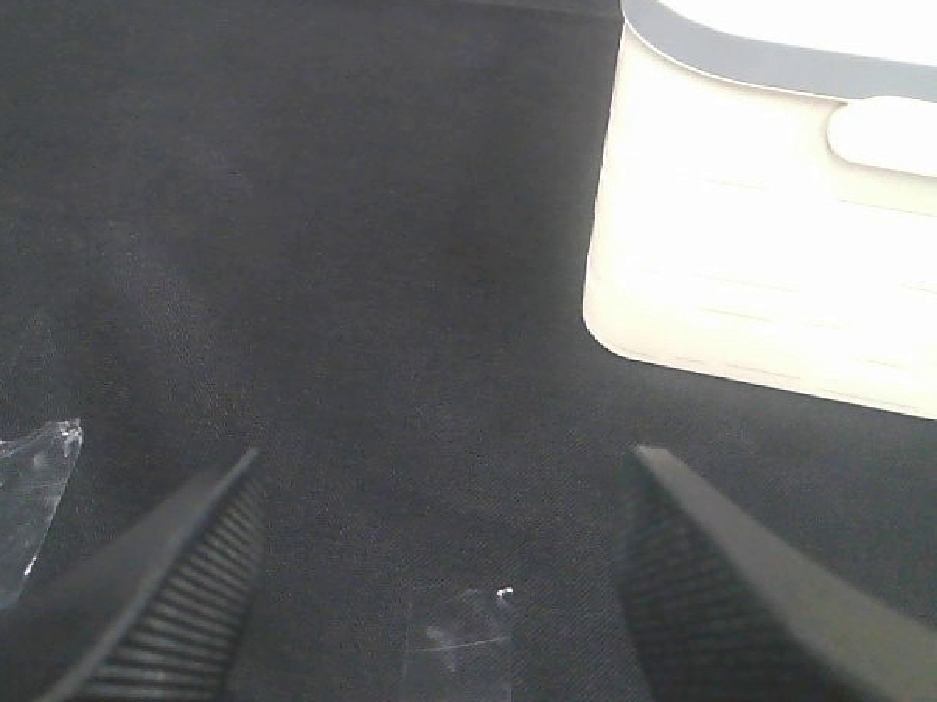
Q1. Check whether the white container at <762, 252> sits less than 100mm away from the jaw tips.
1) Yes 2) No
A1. 2)

